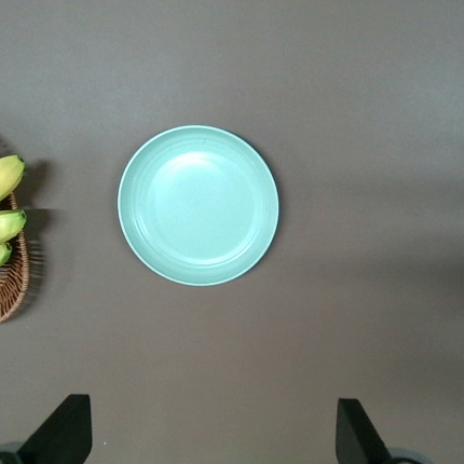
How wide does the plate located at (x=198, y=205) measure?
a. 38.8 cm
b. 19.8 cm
b
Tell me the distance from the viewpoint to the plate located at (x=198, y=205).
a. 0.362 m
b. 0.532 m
b
